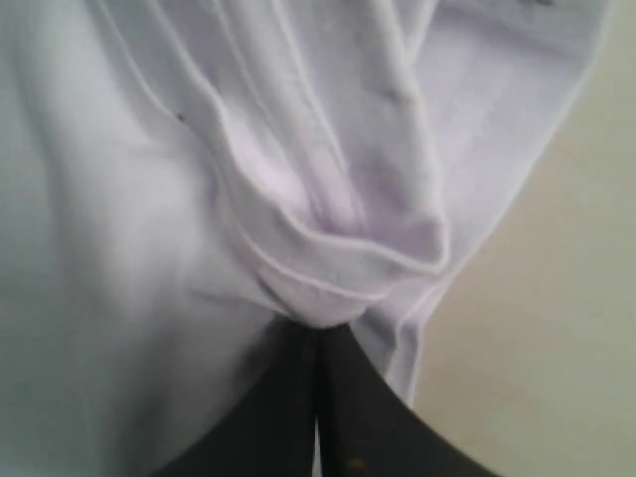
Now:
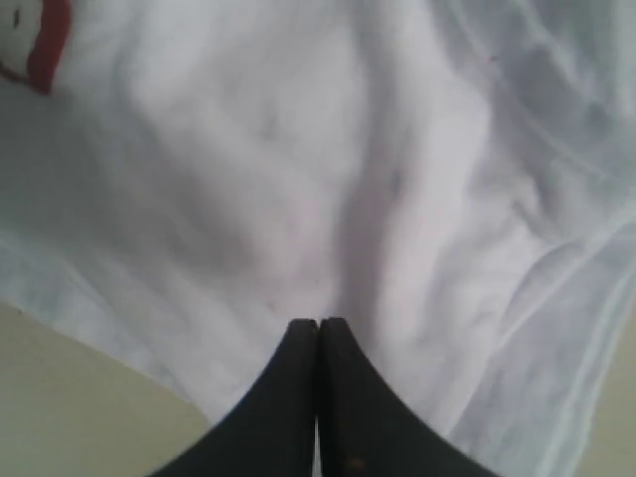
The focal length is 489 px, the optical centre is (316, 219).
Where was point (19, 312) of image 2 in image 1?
out of view
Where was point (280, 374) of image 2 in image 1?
on the gripper
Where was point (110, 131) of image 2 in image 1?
out of view
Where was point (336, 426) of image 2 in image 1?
on the gripper
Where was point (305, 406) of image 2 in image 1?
on the gripper
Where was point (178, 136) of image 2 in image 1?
out of view
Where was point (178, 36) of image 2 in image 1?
out of view
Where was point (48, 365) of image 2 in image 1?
out of view
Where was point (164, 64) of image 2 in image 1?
out of view
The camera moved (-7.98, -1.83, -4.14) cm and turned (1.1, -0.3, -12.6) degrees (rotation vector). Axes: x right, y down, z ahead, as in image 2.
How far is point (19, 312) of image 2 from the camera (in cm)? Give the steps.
Match in image 1: out of view, so can't triangulate
Depth ≈ 23.6 cm
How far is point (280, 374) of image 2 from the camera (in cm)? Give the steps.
Match in image 1: it moves with the camera, so can't triangulate
Depth ≈ 8.8 cm
